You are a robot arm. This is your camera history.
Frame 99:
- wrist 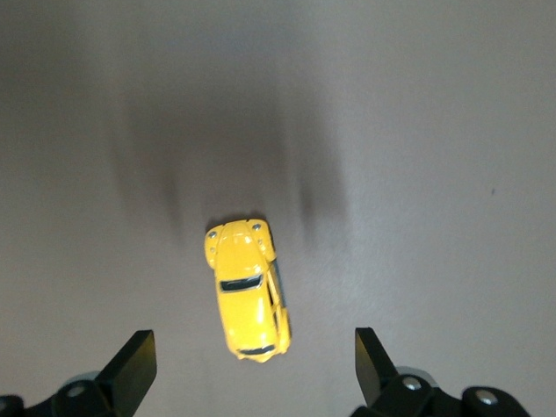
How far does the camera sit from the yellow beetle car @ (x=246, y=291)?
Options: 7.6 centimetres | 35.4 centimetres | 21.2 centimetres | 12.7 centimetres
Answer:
21.2 centimetres
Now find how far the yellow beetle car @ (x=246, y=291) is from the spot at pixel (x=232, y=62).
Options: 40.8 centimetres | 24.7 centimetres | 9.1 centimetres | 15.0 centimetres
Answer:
15.0 centimetres
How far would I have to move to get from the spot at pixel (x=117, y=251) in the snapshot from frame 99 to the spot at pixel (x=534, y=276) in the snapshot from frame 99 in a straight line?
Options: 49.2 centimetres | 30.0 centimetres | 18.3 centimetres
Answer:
30.0 centimetres
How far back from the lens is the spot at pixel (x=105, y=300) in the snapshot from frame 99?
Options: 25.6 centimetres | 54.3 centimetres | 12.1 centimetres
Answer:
25.6 centimetres
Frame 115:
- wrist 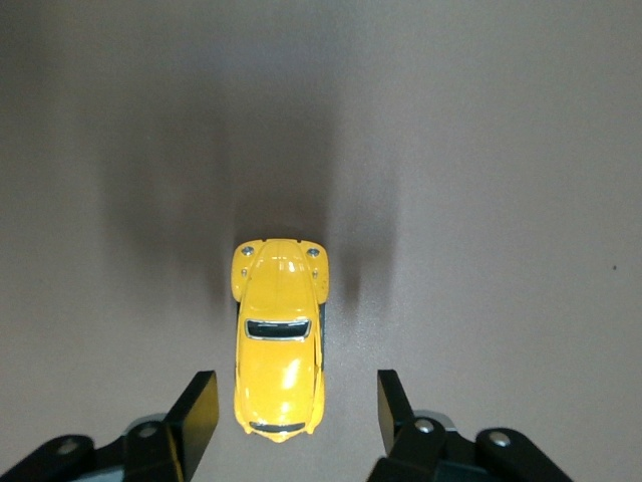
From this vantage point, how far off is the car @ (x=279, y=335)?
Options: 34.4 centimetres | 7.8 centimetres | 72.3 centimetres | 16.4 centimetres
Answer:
16.4 centimetres
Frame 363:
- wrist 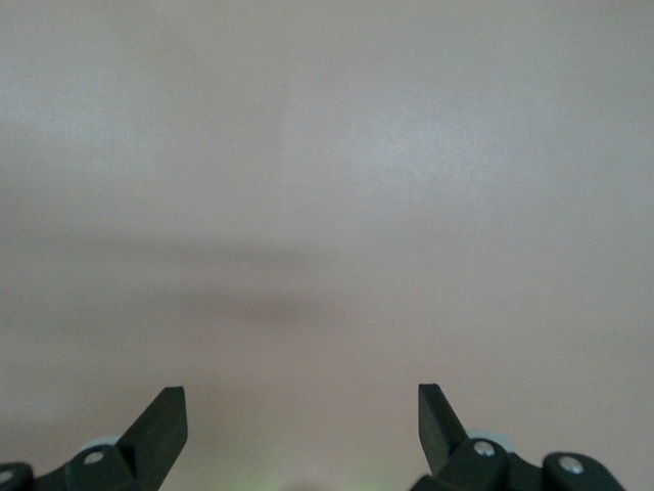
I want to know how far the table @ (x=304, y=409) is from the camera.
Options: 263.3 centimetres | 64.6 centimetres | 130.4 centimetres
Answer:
64.6 centimetres
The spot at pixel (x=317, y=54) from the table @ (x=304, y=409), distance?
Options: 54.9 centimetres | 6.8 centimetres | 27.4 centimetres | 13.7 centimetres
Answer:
54.9 centimetres
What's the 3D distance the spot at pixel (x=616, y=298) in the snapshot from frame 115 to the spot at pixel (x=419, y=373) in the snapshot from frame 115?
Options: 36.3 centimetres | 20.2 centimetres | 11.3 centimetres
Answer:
11.3 centimetres
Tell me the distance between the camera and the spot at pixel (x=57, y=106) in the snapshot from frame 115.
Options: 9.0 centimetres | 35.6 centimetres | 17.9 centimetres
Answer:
17.9 centimetres
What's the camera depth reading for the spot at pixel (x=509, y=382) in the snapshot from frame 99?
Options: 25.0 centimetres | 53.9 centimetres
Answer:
25.0 centimetres
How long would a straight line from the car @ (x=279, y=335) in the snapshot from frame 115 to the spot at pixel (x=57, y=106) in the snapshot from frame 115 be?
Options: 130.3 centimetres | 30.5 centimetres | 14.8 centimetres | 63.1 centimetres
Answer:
14.8 centimetres
